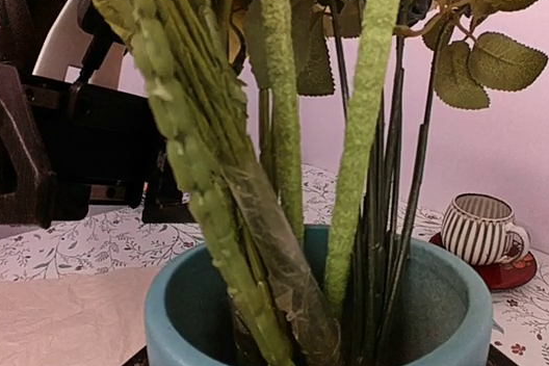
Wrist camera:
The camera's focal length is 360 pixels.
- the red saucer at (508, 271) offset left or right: Right: 25.6 centimeters
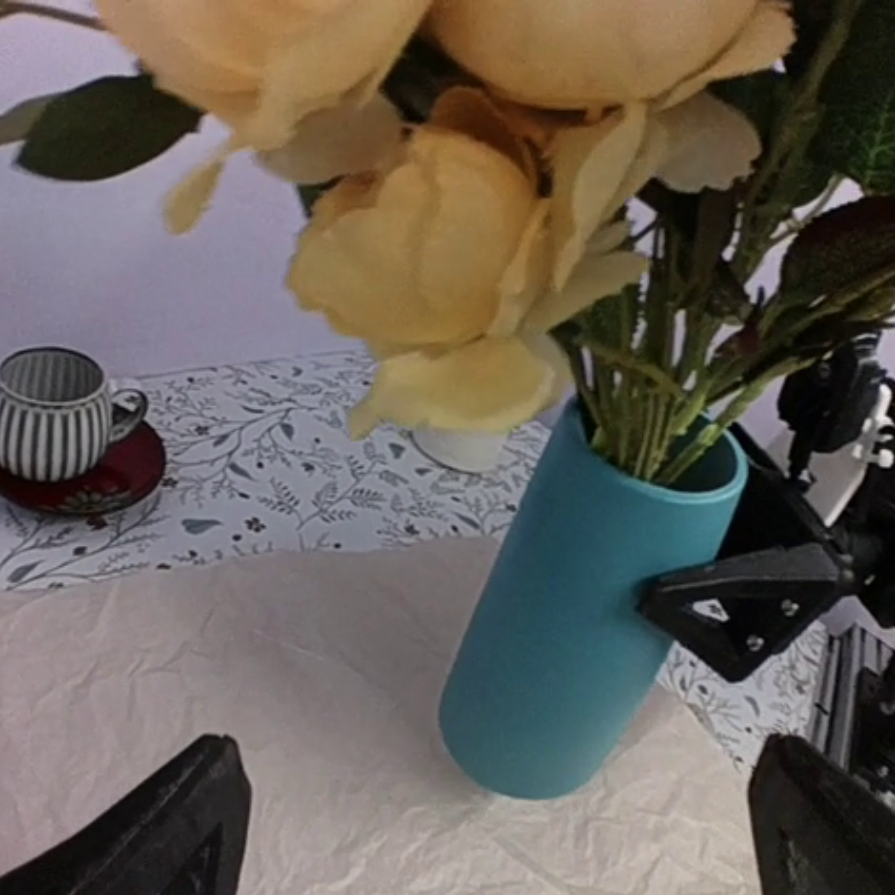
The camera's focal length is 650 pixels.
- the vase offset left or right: Right: 3.3 centimeters
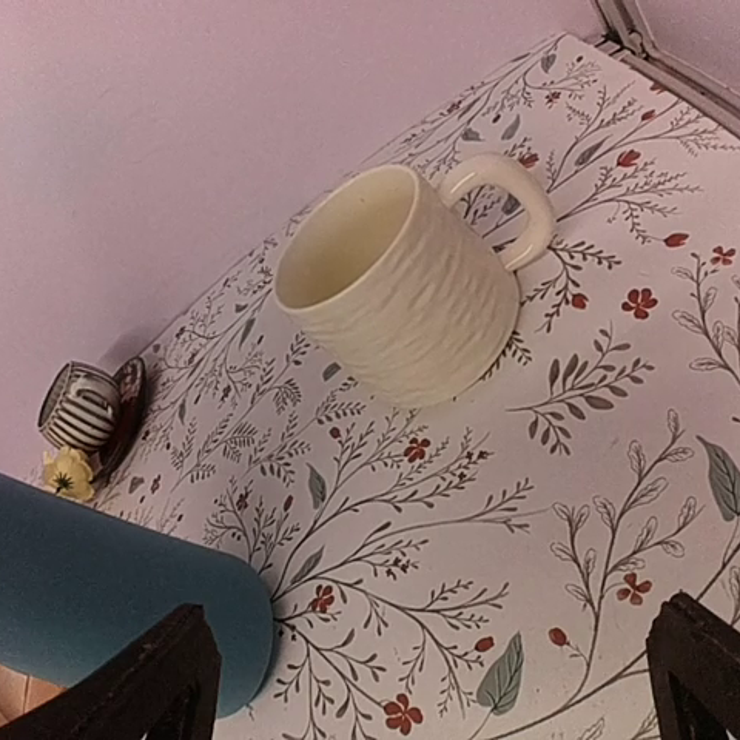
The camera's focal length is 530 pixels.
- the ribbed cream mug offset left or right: Left: 1.3 centimeters
